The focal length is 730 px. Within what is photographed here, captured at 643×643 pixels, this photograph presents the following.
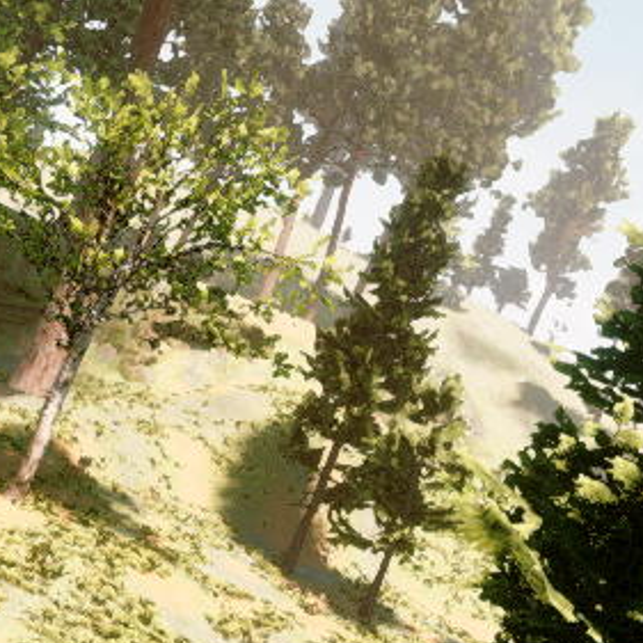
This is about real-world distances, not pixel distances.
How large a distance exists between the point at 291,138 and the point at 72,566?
45449 mm

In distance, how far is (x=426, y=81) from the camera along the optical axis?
6487 cm

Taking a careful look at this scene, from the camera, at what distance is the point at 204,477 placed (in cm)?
2894

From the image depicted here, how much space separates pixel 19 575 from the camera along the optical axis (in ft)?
40.2

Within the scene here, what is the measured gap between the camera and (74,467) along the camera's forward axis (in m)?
21.6

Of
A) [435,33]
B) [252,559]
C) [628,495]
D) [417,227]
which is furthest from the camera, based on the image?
[435,33]

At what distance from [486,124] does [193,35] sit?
83.2 ft

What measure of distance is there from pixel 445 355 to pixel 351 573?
49.5 metres

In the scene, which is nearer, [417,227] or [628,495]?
[628,495]

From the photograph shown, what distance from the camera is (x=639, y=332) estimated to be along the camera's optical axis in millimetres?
11329

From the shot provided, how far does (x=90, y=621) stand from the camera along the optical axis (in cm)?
1239

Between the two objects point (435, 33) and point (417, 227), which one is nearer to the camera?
point (417, 227)

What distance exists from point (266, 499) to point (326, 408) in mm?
4573

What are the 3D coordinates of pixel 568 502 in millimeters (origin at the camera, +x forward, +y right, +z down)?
(7051, 2302, 1737)

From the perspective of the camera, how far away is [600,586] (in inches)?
281

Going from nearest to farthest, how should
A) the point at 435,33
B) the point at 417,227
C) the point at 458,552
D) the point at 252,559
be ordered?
the point at 252,559 → the point at 417,227 → the point at 458,552 → the point at 435,33

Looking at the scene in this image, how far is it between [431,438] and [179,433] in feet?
36.2

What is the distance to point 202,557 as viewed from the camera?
21.4 meters

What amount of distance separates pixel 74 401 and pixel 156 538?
805 centimetres

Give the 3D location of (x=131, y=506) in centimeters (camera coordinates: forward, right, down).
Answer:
(2307, -626, 609)

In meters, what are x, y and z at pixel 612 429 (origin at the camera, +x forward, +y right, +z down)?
(75.90, 28.86, 11.15)

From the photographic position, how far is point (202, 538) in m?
23.5
